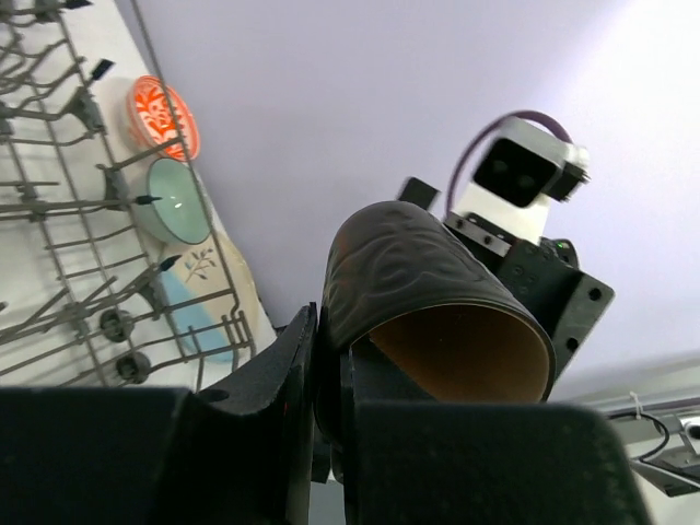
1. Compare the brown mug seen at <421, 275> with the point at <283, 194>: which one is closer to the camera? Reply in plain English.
Weighing the brown mug seen at <421, 275> against the point at <283, 194> for camera distance, the nearer is the brown mug seen at <421, 275>.
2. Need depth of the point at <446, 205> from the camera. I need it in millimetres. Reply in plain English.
Measured from the camera, the point at <446, 205> is 659 millimetres away.
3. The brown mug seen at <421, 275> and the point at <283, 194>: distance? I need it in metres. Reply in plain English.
The brown mug seen at <421, 275> and the point at <283, 194> sit about 0.627 metres from each other.
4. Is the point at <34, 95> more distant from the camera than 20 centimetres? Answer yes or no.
yes
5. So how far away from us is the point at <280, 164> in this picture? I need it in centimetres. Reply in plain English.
Looking through the camera, the point at <280, 164> is about 70.2 centimetres away.
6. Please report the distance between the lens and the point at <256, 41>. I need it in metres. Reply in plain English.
The z-distance from the camera to the point at <256, 41> is 0.640 metres.
